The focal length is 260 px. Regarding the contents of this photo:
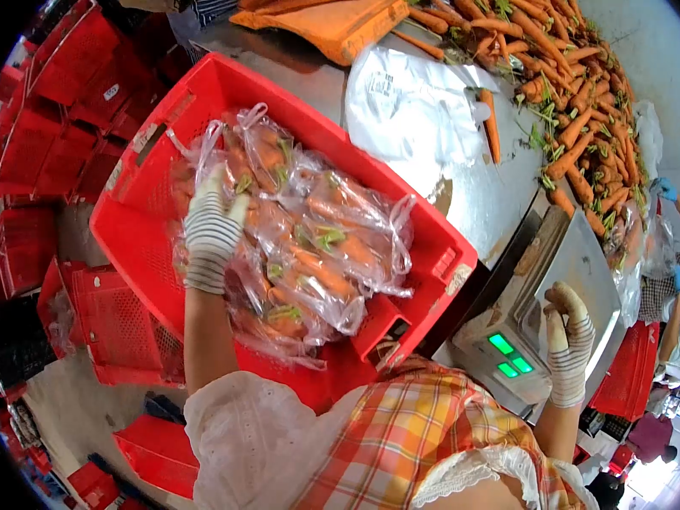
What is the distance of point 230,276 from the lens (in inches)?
18.64

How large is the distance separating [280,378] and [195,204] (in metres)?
0.355

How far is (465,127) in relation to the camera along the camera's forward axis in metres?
0.391

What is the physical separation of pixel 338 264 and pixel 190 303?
0.262 metres

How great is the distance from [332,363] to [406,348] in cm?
19.5

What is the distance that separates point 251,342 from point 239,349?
29mm

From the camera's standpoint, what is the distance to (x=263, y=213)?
470 mm

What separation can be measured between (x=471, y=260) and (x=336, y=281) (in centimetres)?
23.3

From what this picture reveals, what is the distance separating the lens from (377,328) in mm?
439

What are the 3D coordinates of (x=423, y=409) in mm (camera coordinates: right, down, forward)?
(79, 151, 212)

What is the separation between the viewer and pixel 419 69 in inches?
15.00

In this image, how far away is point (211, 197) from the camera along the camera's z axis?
301mm

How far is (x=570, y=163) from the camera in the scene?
37.1cm

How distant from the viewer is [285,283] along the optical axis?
1.366 ft

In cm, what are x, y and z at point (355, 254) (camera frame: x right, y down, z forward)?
(2.6, -0.2, 43.4)

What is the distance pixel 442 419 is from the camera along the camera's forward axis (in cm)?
20.4

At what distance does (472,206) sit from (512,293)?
6.56 inches

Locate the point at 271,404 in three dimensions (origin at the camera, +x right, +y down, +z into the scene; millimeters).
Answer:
(-74, 155, 234)
